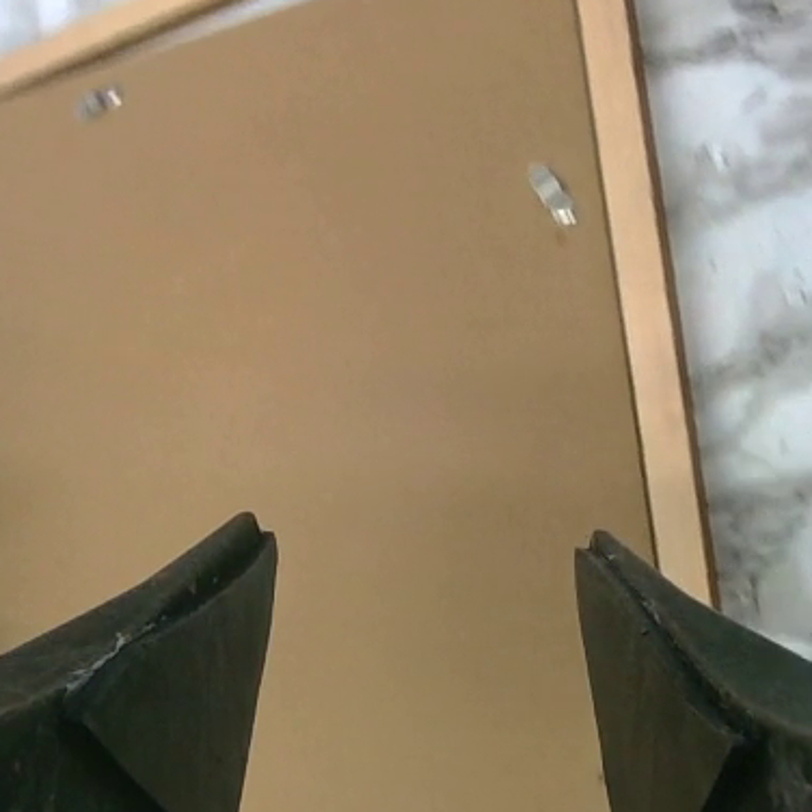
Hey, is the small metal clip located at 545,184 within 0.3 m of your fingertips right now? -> yep
